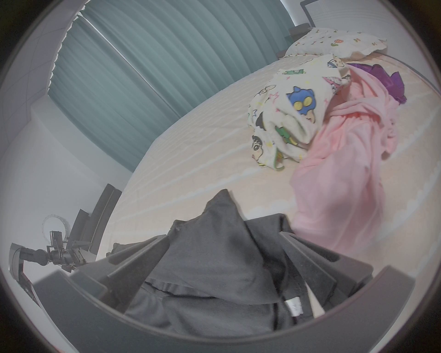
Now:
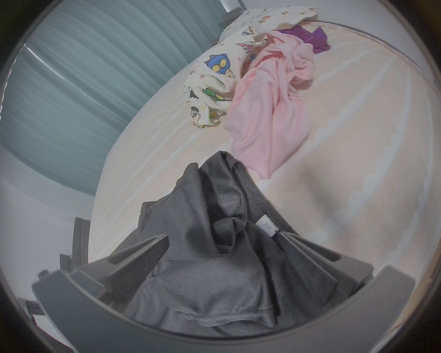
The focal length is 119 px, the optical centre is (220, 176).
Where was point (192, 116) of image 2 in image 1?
[253, 147]
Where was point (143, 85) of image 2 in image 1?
[202, 85]
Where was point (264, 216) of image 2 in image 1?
[296, 298]
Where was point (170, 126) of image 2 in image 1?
[224, 144]
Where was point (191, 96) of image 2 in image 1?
[257, 124]
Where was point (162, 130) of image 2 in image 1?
[214, 144]
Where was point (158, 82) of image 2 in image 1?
[215, 83]
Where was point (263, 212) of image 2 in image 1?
[297, 294]
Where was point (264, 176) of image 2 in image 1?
hidden
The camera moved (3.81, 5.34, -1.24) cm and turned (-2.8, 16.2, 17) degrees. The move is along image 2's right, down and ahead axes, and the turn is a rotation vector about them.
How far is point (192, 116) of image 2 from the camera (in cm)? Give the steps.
Match in image 1: (253, 147)
Lens distortion: too large to triangulate
Depth ≈ 22.0 cm
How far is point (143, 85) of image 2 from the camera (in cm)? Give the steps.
Match in image 1: (202, 85)
Lens distortion: too large to triangulate
Depth ≈ 93.8 cm
